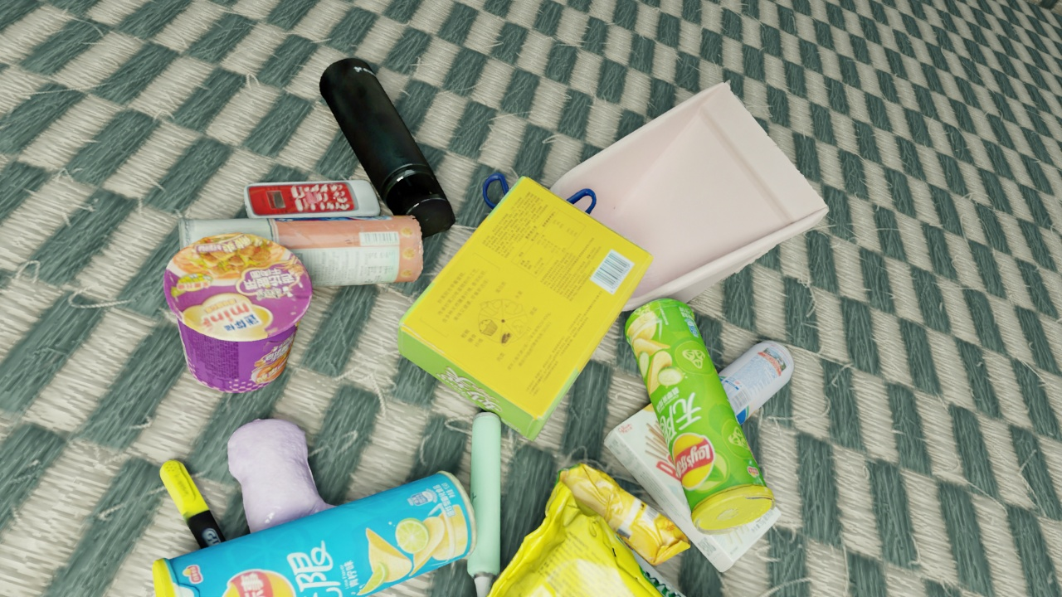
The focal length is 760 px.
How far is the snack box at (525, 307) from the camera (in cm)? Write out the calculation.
Opposite edges: (582, 208), (458, 394)
Real size across the view ≈ 21.2 cm
Size in pixels = sqrt((582 - 458)^2 + (394 - 208)^2) = 224 px
Distance from the camera = focal length * real size / size in pixels = 760 * 21.2 / 224 = 71.9 cm
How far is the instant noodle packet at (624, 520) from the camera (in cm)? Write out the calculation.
Opposite edges: (570, 467), (676, 554)
Real size across the view ≈ 11.0 cm
Size in pixels = sqrt((676 - 570)^2 + (554 - 467)^2) = 137 px
Distance from the camera = focal length * real size / size in pixels = 760 * 11.0 / 137 = 61.0 cm
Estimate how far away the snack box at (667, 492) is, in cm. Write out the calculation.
Opposite edges: (625, 419), (751, 546)
Real size across the view ≈ 16.8 cm
Size in pixels = sqrt((751 - 625)^2 + (546 - 419)^2) = 179 px
Distance from the camera = focal length * real size / size in pixels = 760 * 16.8 / 179 = 71.3 cm
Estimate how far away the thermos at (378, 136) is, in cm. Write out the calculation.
Opposite edges: (335, 61), (435, 234)
Real size across the view ≈ 22.8 cm
Size in pixels = sqrt((435 - 335)^2 + (234 - 61)^2) = 200 px
Distance from the camera = focal length * real size / size in pixels = 760 * 22.8 / 200 = 86.6 cm
